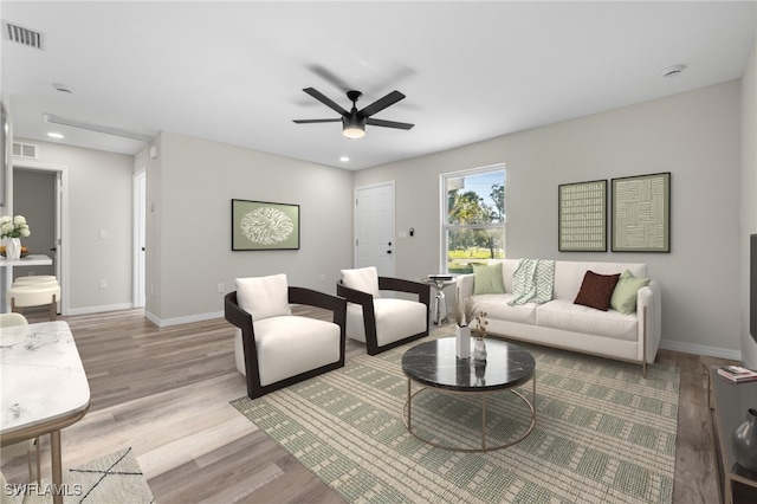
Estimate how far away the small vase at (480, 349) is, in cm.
217.6
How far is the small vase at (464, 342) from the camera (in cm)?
219.5
